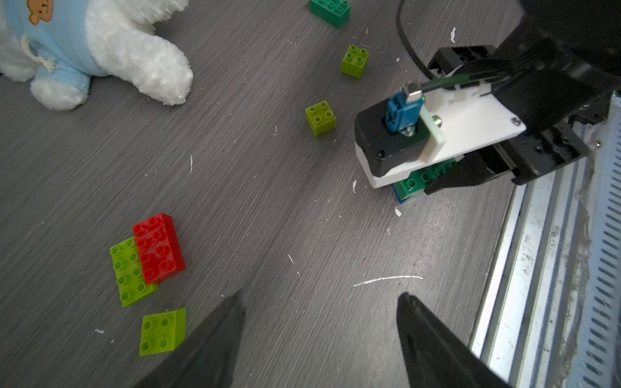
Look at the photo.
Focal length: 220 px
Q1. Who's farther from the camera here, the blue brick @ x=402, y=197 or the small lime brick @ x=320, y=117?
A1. The small lime brick.

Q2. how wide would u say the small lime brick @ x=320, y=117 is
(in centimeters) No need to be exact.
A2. 4 cm.

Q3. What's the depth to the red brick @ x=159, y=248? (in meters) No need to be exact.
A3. 0.23 m.

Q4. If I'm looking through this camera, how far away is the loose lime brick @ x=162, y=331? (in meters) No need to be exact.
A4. 0.21 m.

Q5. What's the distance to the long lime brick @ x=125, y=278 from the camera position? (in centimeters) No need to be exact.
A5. 23 cm.

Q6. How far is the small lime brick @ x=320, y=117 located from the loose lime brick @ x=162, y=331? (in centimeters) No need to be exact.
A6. 27 cm.

